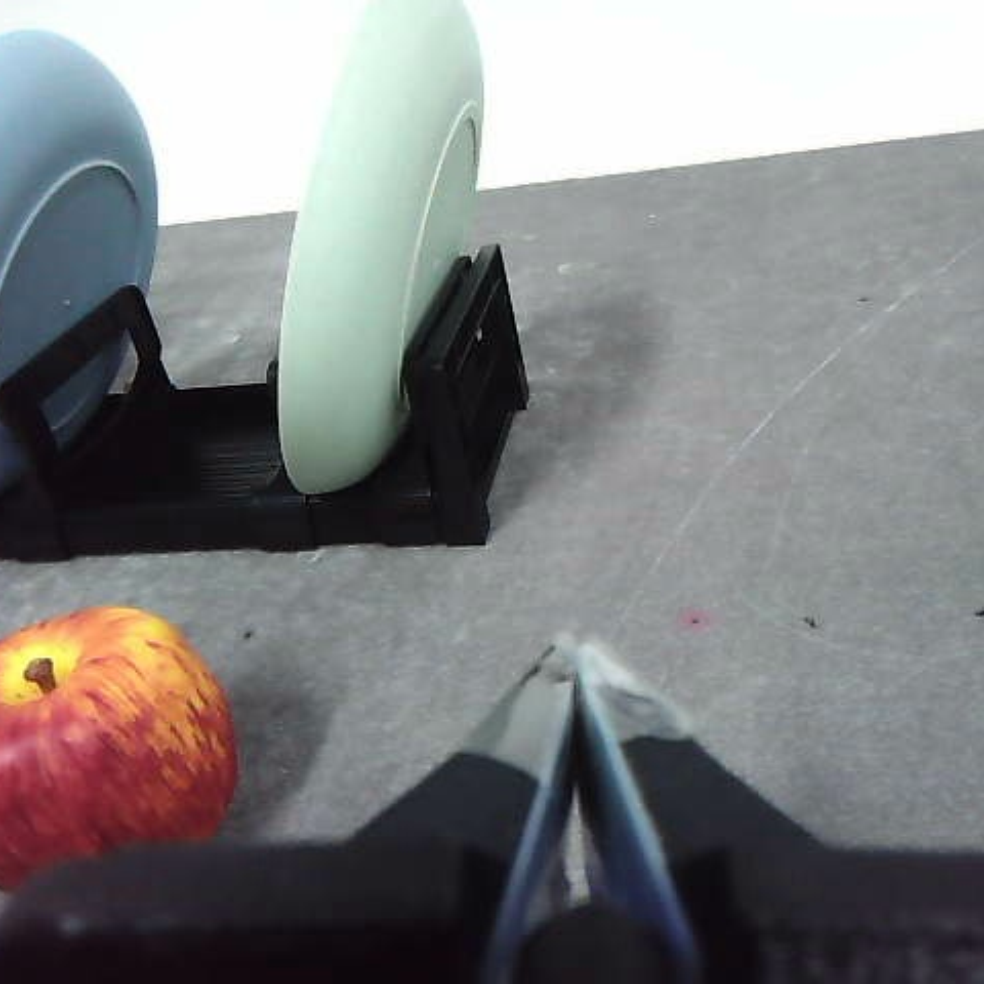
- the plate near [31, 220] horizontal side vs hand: left
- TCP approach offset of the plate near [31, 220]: 9.0 inches
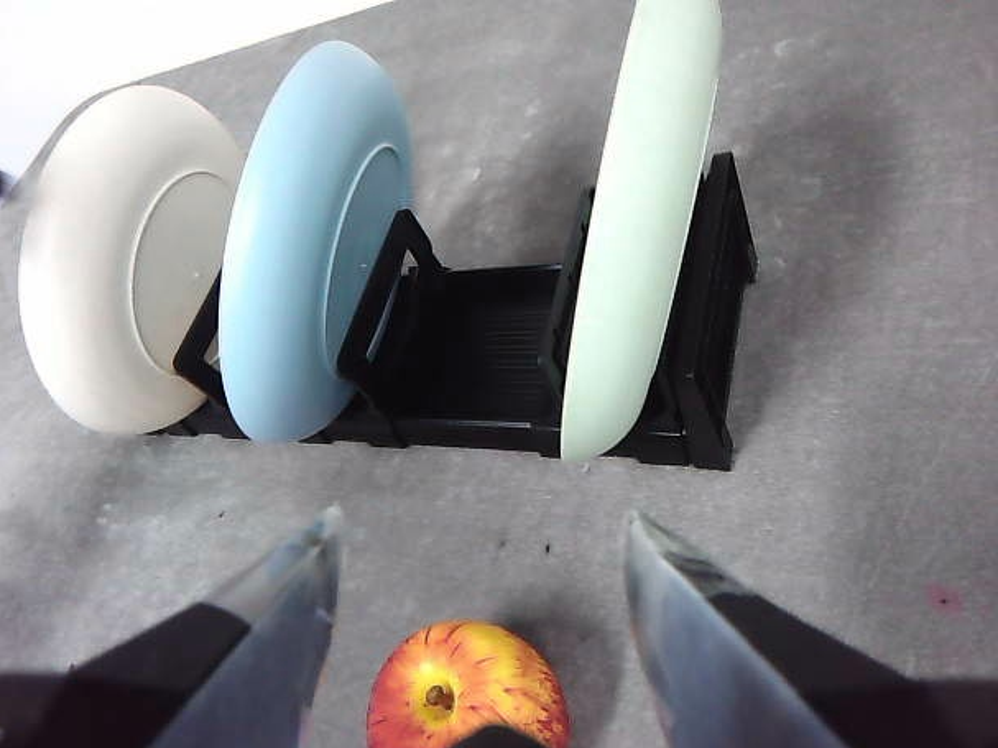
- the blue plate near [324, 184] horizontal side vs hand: left
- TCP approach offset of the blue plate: 7.5 inches
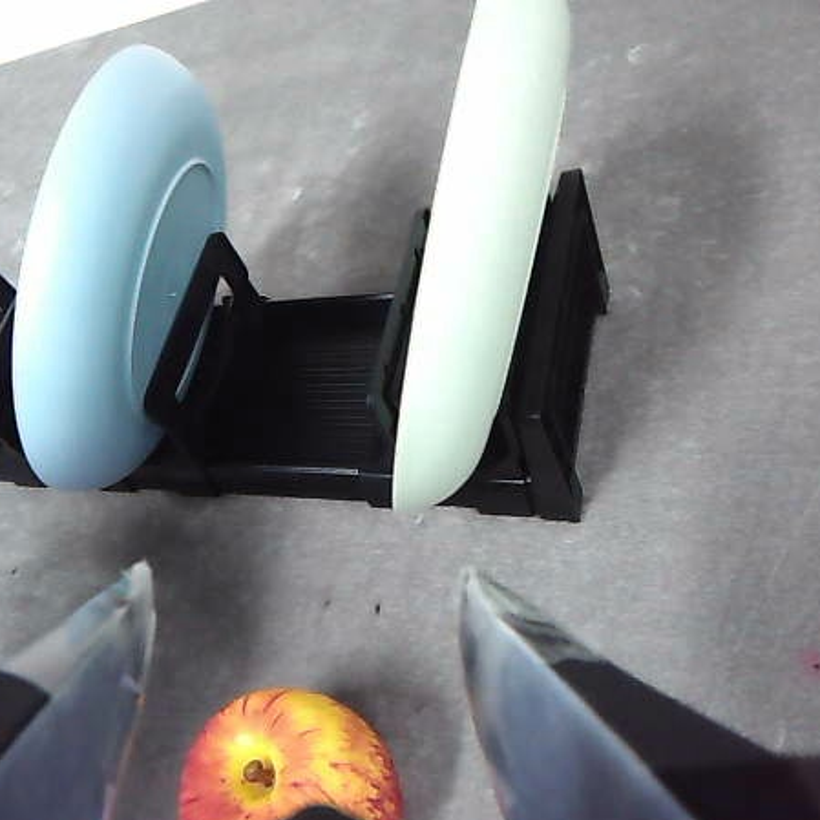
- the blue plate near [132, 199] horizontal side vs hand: left
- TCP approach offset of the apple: 3.9 inches
